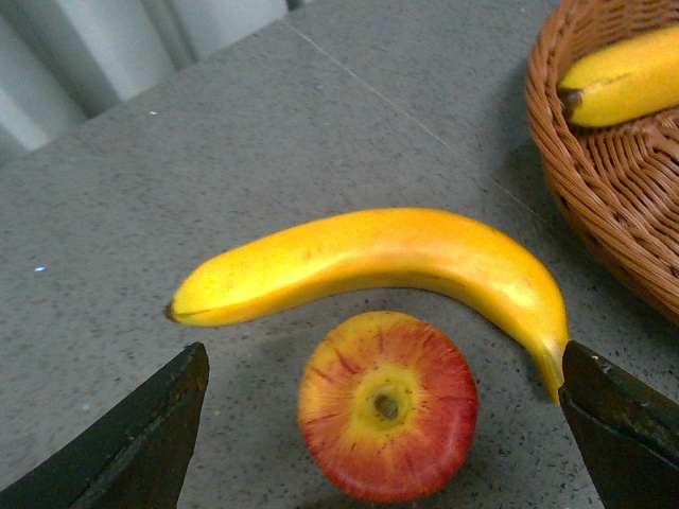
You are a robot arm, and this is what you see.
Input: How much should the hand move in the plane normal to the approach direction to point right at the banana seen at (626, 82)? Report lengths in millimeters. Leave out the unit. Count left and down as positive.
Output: [-137, -42]
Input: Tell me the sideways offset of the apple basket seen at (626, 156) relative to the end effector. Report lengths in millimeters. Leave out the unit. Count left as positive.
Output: -154
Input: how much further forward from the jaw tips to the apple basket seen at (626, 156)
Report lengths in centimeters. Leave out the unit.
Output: 15.8
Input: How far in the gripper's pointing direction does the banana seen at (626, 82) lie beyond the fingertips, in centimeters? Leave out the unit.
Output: 15.1
